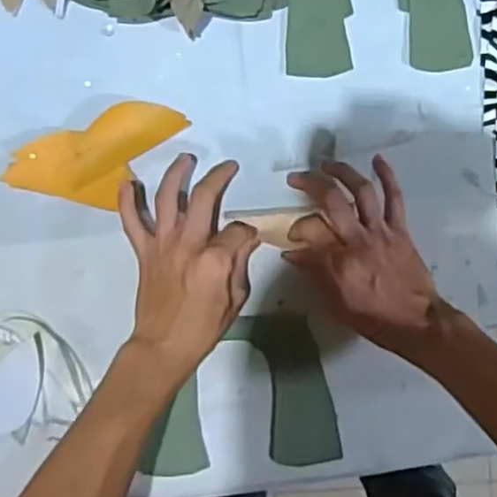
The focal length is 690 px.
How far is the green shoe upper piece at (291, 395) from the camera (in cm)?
56.5
